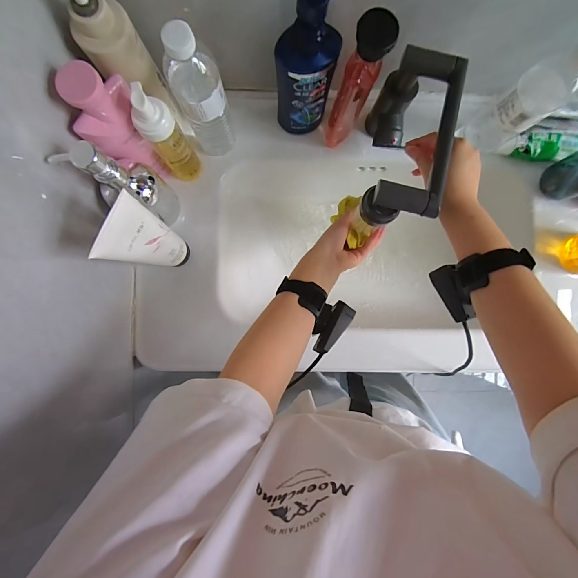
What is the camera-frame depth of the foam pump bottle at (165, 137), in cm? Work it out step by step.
Opposite edges: (130, 88), (199, 175)
Real size parallel to the image plane: about 15.4 cm
Size in the image = sqrt((199 - 130)^2 + (175 - 88)^2) = 111 px
Focal length: about 320 px
Distance = focal length * real size / size in the image = 320 * 15.4 / 111 = 44.4 cm
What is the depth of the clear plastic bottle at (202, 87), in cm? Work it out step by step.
Opposite edges: (166, 22), (229, 150)
Real size parallel to the image plane: about 19.0 cm
Size in the image = sqrt((229 - 166)^2 + (150 - 22)^2) = 143 px
Distance = focal length * real size / size in the image = 320 * 19.0 / 143 = 42.5 cm
